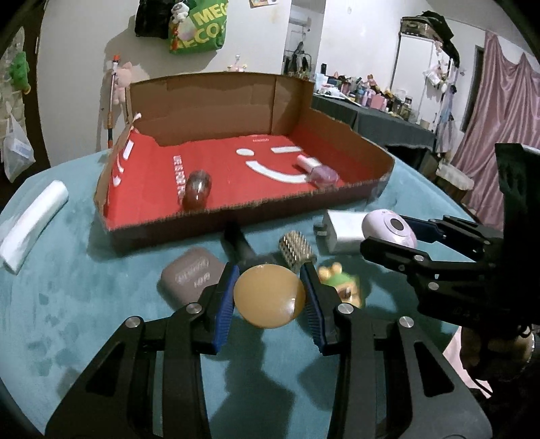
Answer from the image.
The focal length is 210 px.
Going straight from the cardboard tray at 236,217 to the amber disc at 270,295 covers ten centimetres.
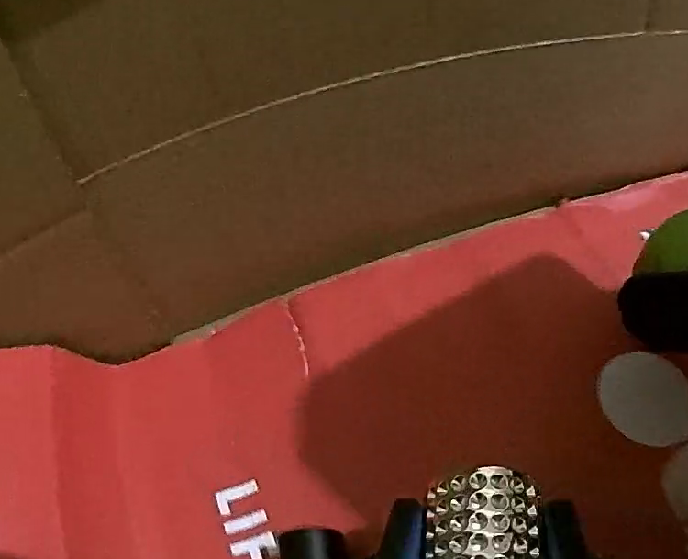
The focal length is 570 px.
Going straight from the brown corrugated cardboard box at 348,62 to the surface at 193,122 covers four centimetres.
